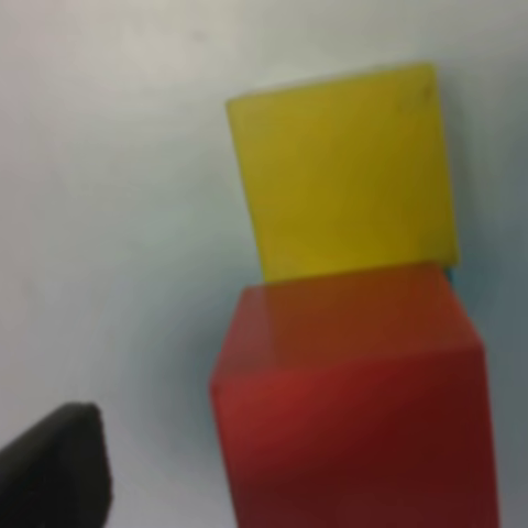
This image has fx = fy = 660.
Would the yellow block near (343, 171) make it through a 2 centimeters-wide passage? no
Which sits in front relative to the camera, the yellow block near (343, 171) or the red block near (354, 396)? the red block
